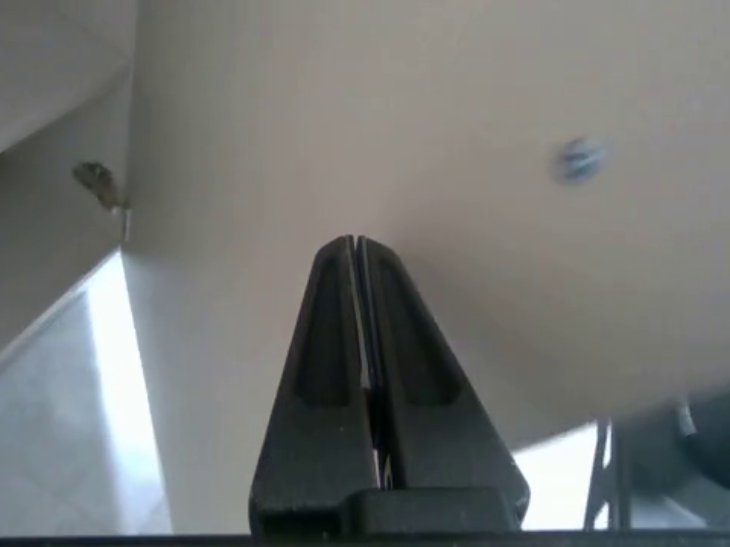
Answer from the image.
Tell me the distance from the viewpoint to the surface at (110,417).
=> 62.3 cm
Is the surface at (3,99) or the surface at (117,515) the nearer one?
=> The surface at (3,99)
is the camera less than 100 cm away from the surface at (90,391)
=> Yes
Tell me the distance from the viewpoint to the surface at (113,515).
=> 56.7 cm
Compute the depth of the surface at (92,348) in camera coordinates.
=> 65.1 cm
